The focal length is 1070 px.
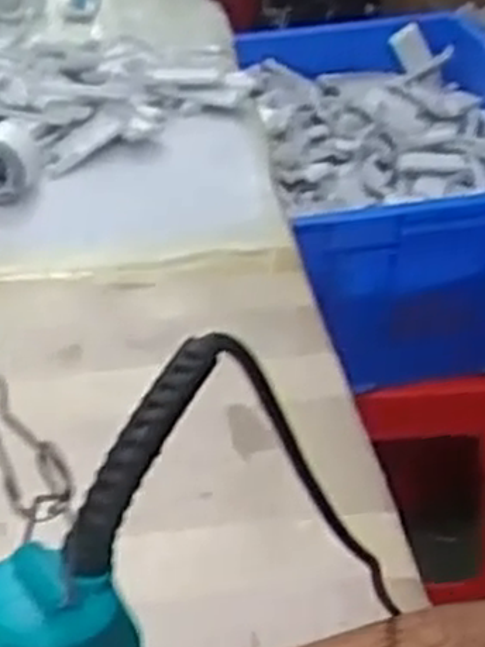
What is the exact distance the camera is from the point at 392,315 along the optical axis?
112.4cm

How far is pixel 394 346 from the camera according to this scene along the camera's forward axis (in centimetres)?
115.2

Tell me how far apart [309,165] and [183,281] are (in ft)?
1.67

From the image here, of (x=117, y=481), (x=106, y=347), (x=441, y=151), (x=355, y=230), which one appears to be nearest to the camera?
(x=117, y=481)

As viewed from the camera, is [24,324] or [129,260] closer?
[24,324]

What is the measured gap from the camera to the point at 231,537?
0.60m

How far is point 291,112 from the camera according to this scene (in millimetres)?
1364

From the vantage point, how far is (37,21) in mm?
1356

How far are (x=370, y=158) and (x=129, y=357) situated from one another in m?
0.69

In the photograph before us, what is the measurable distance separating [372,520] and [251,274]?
29.3 centimetres

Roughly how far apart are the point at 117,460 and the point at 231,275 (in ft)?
2.06

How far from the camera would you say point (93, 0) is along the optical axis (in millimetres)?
1406

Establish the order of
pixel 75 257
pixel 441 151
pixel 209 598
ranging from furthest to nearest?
pixel 441 151, pixel 75 257, pixel 209 598

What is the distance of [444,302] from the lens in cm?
113.4

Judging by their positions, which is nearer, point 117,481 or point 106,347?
point 117,481

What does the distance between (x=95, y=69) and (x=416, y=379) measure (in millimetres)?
473

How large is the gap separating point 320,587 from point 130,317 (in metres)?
0.29

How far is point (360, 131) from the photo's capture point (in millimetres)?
1373

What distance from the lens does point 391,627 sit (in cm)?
46.4

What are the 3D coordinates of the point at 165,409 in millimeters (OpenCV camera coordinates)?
(-17, 19, 239)

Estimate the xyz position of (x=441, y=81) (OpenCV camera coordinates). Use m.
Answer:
(0.258, -0.312, 1.455)

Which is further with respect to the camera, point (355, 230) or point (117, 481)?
point (355, 230)

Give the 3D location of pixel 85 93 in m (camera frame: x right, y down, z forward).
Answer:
(-0.153, -0.221, 1.061)
